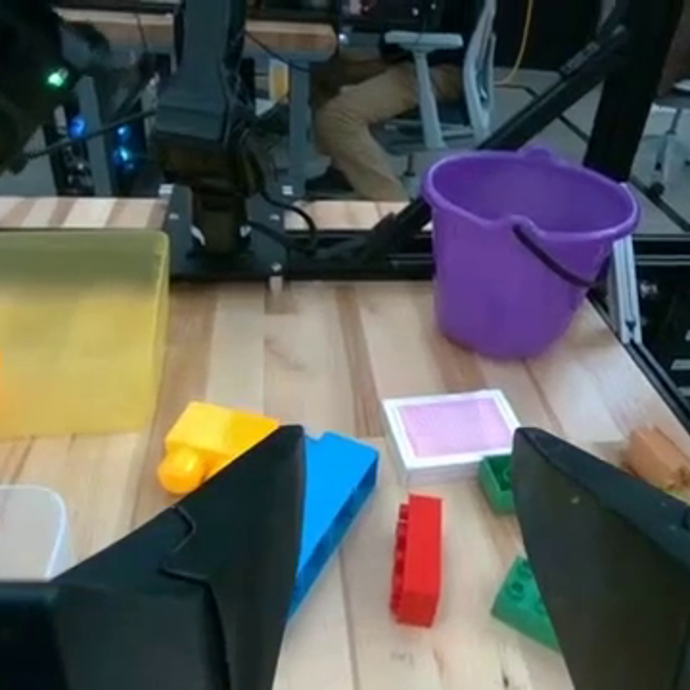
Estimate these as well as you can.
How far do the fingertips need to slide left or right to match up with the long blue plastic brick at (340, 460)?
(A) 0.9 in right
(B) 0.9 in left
(B) 0.9 in left
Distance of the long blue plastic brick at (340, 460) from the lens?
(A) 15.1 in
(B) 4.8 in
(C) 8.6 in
(A) 15.1 in
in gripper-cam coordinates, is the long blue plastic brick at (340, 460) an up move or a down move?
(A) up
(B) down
(B) down
